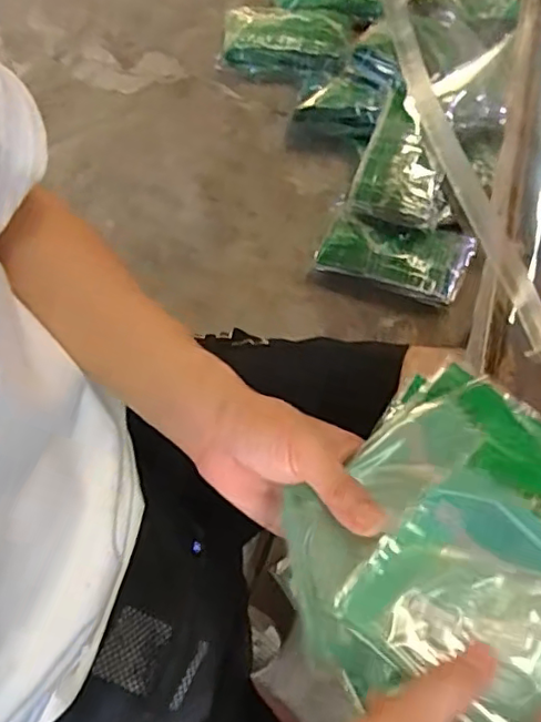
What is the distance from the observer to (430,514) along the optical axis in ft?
1.105

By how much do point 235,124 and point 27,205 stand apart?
1068 millimetres

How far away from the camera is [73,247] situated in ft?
1.446

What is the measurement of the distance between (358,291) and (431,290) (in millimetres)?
141

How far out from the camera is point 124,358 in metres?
0.430

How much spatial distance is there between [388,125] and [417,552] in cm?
106.8

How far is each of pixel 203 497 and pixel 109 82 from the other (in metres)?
1.266

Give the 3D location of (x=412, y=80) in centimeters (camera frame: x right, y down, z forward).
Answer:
(10.9, -21.3, 49.0)

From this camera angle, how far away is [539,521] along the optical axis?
12.62 inches

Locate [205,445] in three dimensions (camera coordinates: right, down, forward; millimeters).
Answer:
(-39, 51, 395)

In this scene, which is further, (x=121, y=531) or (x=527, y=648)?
(x=121, y=531)

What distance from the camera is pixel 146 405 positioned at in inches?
16.76

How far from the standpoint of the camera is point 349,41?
1.366 m

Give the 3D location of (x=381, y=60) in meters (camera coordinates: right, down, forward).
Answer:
(0.220, -0.590, 1.269)

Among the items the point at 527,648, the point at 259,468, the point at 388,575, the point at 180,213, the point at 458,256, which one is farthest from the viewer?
the point at 180,213

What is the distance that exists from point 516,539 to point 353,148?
3.653 feet

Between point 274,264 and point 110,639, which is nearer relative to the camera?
point 110,639

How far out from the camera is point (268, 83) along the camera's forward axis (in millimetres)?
1429

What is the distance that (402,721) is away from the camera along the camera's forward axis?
0.264 meters

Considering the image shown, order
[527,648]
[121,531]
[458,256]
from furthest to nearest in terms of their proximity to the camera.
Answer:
[458,256] → [121,531] → [527,648]

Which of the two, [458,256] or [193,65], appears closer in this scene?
[458,256]

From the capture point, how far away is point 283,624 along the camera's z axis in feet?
3.383

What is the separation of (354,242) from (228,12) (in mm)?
660
